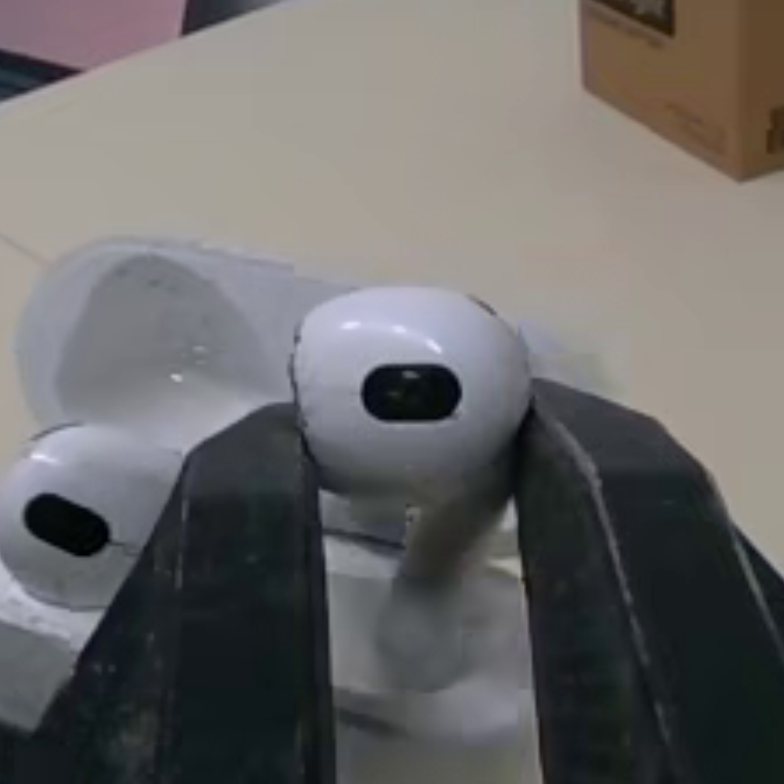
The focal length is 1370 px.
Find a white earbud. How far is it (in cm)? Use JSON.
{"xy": [376, 376], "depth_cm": 9.5}
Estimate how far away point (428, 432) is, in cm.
8.7
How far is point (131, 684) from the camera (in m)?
0.069
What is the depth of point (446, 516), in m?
0.089
